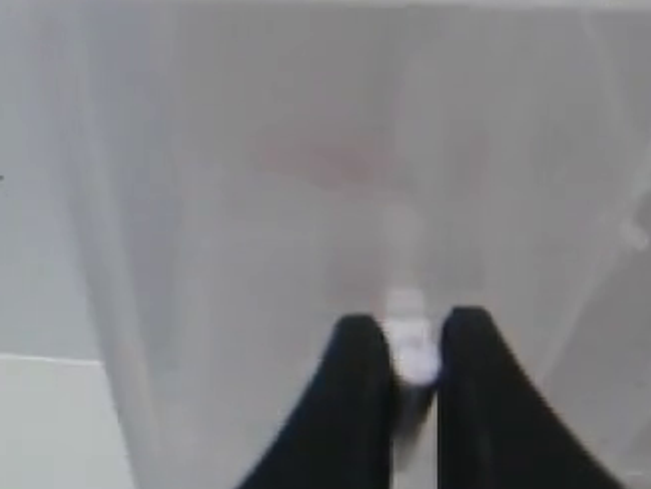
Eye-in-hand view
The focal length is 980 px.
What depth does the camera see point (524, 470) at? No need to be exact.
3 inches

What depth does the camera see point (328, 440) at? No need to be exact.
4 inches

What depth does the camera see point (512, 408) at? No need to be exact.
4 inches

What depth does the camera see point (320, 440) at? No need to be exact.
4 inches

